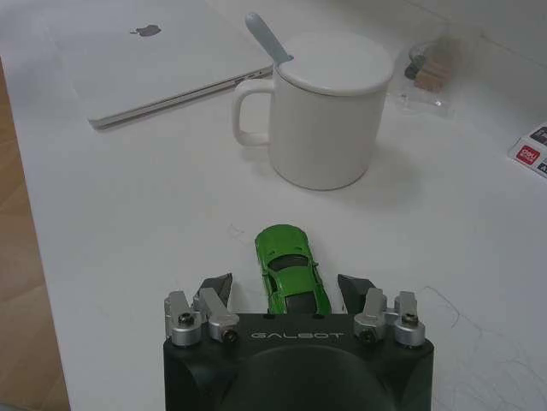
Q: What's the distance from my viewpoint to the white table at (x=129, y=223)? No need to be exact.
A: About 10 inches
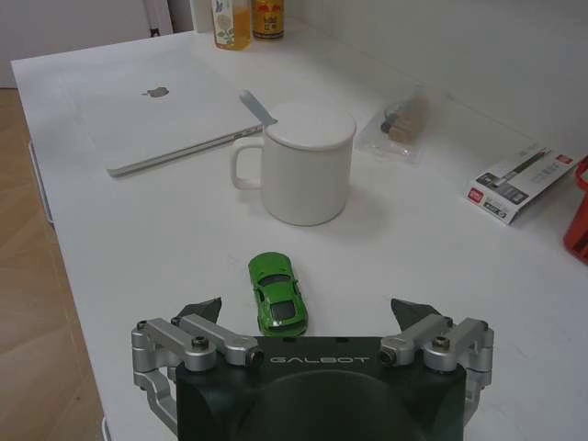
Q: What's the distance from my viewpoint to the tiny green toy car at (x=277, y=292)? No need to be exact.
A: About 11 inches
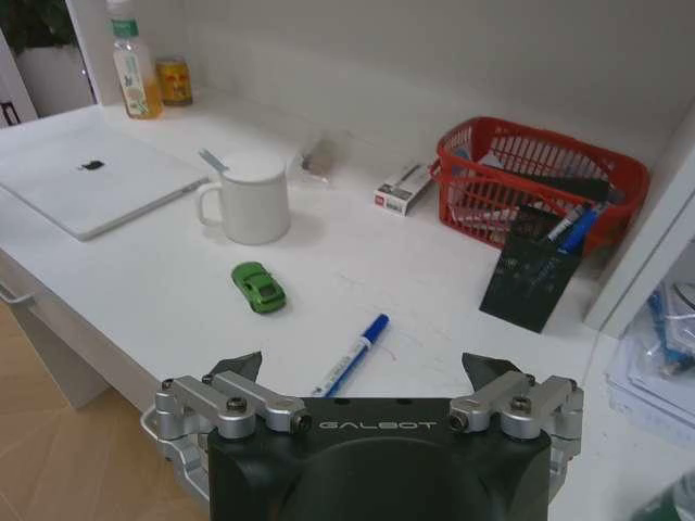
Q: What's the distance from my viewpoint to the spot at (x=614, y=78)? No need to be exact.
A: About 22 inches
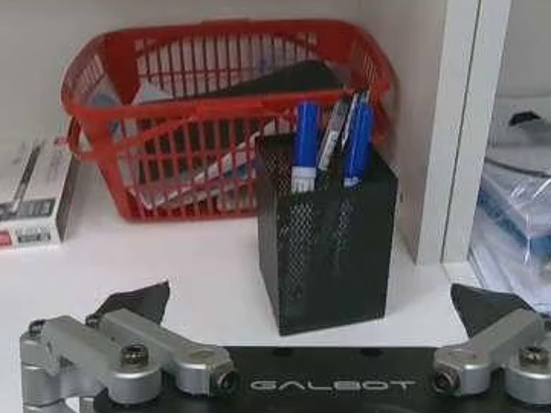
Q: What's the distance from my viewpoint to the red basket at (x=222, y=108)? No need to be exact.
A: About 16 inches
